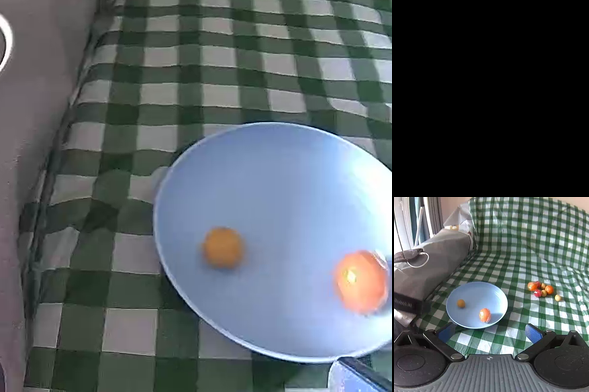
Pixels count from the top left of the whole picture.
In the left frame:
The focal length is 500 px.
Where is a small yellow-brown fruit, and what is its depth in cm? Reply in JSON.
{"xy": [222, 247], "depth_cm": 32.3}
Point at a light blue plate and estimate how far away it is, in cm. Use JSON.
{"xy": [291, 167], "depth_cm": 37.6}
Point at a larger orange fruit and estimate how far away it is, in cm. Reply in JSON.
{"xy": [360, 280], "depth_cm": 29.9}
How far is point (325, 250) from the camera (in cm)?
34.1
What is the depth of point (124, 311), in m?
0.312
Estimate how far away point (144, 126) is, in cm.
40.9
